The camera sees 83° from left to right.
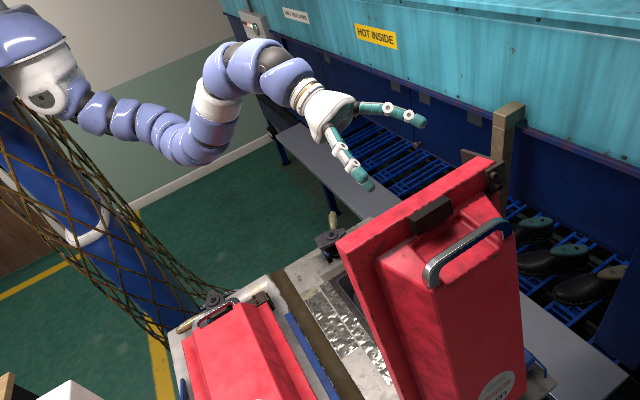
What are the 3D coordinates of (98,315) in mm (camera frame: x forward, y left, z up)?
(2647, 1618, -844)

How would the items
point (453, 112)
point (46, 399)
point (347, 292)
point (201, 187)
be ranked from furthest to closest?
point (201, 187) → point (347, 292) → point (453, 112) → point (46, 399)

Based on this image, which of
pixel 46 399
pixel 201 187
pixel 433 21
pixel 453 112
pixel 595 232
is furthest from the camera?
pixel 201 187

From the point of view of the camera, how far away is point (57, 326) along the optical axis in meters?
2.671

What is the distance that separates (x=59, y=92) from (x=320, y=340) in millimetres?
958

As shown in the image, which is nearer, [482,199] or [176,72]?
[482,199]

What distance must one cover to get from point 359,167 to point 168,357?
2238mm

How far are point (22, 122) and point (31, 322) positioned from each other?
7.945 ft

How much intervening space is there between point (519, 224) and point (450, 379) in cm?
95.0

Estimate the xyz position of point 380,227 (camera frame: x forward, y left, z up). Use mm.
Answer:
(527, -88, -40)

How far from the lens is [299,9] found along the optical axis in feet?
4.985

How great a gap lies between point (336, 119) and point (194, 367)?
33.95 inches

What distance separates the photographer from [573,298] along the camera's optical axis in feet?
3.784

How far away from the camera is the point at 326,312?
1109 mm

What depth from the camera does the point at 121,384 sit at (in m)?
2.176

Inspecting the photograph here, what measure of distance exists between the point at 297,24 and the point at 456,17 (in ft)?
3.153

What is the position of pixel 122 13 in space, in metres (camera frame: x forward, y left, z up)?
(2.770, 1.509, 1.425)

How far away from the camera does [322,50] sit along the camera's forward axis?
59.02 inches

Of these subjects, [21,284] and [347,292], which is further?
[21,284]

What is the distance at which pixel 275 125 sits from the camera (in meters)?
2.971

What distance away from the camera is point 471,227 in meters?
0.547

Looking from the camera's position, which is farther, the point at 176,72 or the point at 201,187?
the point at 201,187

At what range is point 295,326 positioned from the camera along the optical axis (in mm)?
1083
